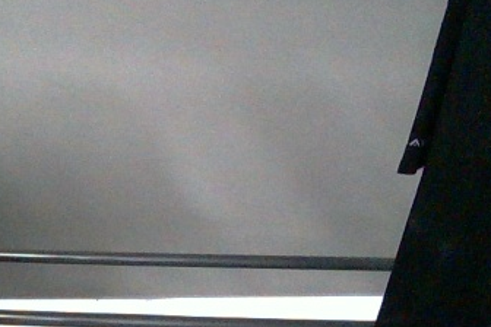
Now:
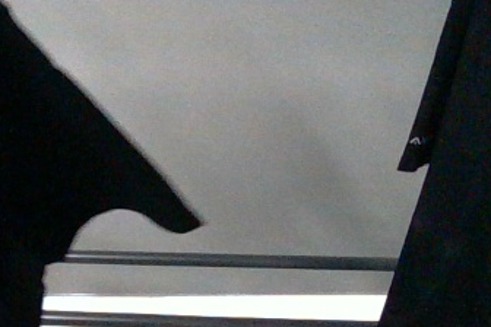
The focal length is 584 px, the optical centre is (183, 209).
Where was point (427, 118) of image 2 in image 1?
[425, 120]
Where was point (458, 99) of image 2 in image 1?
[453, 100]
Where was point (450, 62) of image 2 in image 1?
[446, 62]
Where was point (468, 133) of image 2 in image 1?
[464, 133]
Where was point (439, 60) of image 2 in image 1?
[434, 60]
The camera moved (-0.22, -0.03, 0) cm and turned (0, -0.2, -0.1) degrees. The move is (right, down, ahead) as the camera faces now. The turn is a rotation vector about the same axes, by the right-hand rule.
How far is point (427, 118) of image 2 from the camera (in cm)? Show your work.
Match in image 1: (425, 120)
Lens distortion: small
Corrected for the turn = (425, 120) rotated by (0, 0.2, 0.1) degrees = (428, 120)
Parallax in y = 120 - 118 = 2 px, too small to triangulate
Depth ≈ 70.0 cm
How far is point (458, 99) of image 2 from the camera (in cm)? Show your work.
Match in image 1: (453, 100)
Lens distortion: small
Corrected for the turn = (453, 100) rotated by (0, 0.2, 0.1) degrees = (456, 100)
Parallax in x = 456 - 458 = -2 px, too small to triangulate
Depth ≈ 65.4 cm
